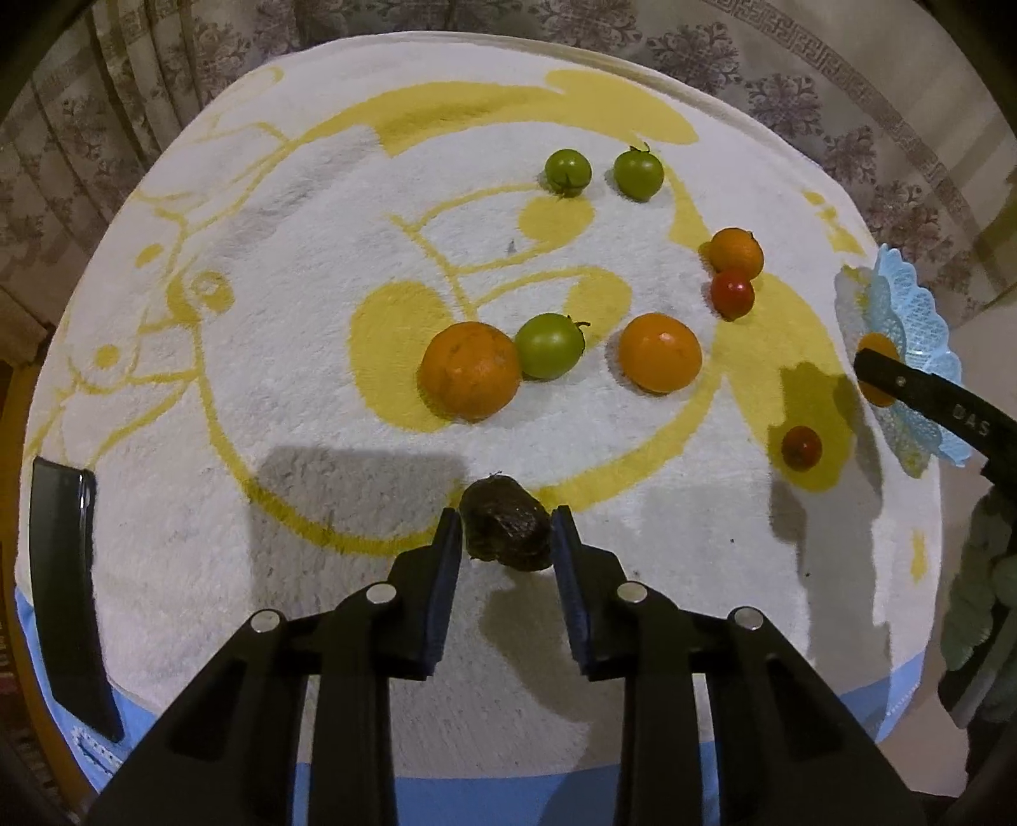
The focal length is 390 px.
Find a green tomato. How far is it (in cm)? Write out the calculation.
Position in the image: (548, 342)
Edge pixels: (546, 313), (554, 378)
Size in the image = √((554 - 546)² + (378 - 313)²) = 65 px
True size ≈ 2.8 cm
Depth = focal length × true size / size in the image = 390 × 2.8 / 65 = 16.8 cm
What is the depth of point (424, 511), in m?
0.154
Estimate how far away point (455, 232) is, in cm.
19.3
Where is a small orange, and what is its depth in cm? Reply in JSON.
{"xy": [658, 351], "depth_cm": 16.4}
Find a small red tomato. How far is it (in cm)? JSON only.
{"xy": [732, 293], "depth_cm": 19.3}
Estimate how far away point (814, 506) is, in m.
0.184
